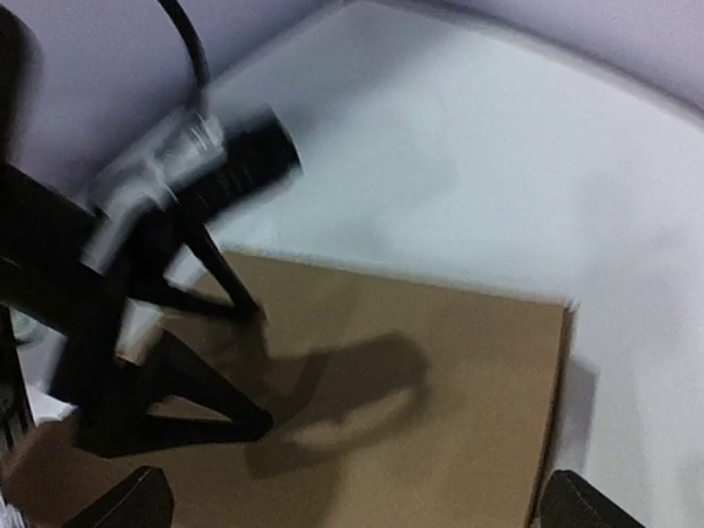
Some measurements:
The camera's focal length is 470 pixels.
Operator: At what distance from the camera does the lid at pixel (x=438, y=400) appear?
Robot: 0.218m
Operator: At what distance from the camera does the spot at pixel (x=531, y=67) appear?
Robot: 0.469m
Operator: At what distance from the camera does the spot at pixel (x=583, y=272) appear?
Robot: 0.325m
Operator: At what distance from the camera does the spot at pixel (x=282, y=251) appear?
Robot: 0.417m
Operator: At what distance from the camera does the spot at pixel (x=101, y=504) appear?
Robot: 0.072m
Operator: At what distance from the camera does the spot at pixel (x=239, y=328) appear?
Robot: 0.266m
